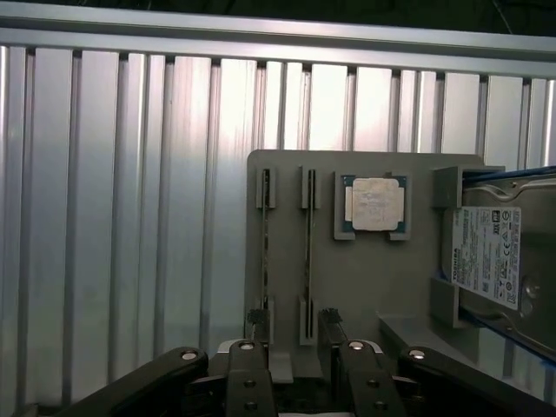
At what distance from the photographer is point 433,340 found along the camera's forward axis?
245mm

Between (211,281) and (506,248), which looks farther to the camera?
(211,281)

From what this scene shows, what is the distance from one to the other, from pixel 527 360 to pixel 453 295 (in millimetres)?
128

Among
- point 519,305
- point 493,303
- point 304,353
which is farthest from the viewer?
point 304,353

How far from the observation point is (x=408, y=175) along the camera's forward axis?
0.282m

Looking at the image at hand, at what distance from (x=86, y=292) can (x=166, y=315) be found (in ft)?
0.235

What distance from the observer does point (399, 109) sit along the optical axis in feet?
0.994

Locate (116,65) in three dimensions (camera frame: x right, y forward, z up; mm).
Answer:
(-140, 295, 128)

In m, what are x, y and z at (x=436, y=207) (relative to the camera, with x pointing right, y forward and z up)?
(0.135, 0.289, 0.005)

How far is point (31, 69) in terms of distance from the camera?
29.6 centimetres

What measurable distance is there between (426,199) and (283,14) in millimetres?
1021

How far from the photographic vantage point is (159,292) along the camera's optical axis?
0.295 m

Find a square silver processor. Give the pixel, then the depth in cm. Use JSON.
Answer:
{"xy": [373, 204], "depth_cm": 28.0}

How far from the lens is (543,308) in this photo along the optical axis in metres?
0.183

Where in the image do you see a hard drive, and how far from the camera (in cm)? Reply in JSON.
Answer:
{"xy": [491, 255], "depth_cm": 22.5}

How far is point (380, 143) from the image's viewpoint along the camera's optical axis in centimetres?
30.1

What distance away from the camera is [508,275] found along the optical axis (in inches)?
8.21

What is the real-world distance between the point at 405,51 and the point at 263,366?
0.303 metres

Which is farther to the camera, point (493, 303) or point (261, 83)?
point (261, 83)
